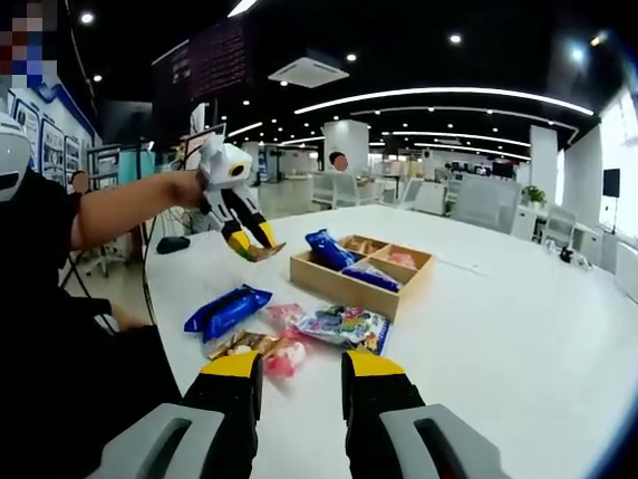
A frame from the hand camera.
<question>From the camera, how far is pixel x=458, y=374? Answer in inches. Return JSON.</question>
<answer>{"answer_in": 7.7}</answer>
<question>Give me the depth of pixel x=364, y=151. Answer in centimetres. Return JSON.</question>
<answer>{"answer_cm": 531.2}</answer>
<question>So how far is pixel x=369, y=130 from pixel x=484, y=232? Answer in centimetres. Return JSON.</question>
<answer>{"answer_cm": 531.8}</answer>
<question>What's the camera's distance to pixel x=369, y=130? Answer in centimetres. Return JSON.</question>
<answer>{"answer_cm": 535.0}</answer>
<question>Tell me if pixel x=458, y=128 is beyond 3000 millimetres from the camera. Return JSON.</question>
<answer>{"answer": true}</answer>
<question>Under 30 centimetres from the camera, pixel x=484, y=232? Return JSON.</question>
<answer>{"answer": false}</answer>
